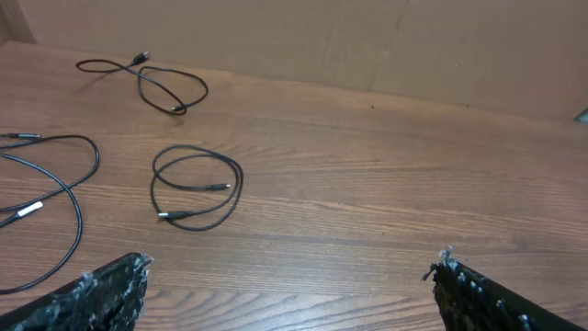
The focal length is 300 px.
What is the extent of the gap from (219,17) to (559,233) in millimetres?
844

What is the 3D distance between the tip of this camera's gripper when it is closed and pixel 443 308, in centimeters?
4.8

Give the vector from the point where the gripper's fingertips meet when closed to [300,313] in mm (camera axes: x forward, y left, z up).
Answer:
(313, -9, -168)

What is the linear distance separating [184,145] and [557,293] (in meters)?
0.705

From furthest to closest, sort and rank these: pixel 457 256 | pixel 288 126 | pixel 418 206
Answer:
pixel 288 126 → pixel 418 206 → pixel 457 256

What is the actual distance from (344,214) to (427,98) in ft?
1.649

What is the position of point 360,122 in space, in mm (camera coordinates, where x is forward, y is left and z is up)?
(710, -156, 102)

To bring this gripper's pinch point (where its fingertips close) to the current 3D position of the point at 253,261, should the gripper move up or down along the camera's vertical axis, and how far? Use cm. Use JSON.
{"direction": "down", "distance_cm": 10.8}

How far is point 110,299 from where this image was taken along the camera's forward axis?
77 millimetres

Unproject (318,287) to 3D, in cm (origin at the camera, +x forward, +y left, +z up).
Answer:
(43.5, -3.4, -17.7)

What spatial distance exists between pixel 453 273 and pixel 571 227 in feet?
2.463

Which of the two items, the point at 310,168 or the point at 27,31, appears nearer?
the point at 310,168

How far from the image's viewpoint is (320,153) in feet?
2.028

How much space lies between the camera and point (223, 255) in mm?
440

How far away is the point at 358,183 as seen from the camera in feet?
1.911

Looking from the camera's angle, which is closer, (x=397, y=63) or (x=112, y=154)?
(x=112, y=154)

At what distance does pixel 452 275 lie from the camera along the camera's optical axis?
3.40 inches

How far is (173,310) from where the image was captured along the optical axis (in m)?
0.380

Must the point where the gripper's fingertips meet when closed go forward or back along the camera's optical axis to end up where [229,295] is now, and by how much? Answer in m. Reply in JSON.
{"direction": "forward", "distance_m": 0.310}

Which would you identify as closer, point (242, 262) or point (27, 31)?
point (242, 262)

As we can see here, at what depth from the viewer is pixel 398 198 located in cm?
57.6

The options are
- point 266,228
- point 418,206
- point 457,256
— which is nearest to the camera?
point 266,228

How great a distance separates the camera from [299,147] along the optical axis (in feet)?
2.023

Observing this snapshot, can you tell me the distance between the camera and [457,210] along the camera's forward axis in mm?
585

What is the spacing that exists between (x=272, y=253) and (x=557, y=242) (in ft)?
1.845

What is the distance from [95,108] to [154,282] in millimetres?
383

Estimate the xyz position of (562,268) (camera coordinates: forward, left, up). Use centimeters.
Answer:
(54.0, -48.9, -18.8)
